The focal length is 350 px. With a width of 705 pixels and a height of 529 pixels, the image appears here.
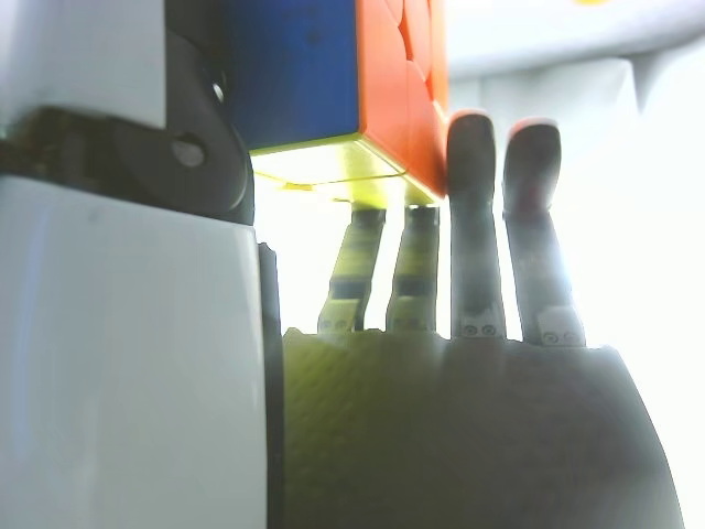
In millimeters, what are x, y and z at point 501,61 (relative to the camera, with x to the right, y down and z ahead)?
(115, -188, 308)

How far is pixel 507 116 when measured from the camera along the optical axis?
317mm

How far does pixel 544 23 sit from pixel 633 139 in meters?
0.119

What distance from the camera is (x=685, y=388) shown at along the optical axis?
26.9cm

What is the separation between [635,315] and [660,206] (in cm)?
9.2

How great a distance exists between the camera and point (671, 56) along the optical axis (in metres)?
0.266

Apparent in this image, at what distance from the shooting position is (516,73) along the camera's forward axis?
12.51 inches

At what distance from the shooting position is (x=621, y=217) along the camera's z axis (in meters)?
0.284

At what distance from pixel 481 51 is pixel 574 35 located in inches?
2.88

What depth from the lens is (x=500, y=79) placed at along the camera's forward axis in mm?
323

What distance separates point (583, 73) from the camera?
29.1cm

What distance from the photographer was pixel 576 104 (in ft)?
0.956

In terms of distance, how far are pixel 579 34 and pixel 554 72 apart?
0.115ft

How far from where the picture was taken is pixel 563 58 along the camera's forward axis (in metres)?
0.298

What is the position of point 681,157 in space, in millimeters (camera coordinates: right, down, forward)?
(247, -89, 267)

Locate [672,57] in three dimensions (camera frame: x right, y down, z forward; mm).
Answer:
(241, -170, 266)

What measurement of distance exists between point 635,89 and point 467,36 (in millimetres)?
148

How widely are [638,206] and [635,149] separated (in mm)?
48
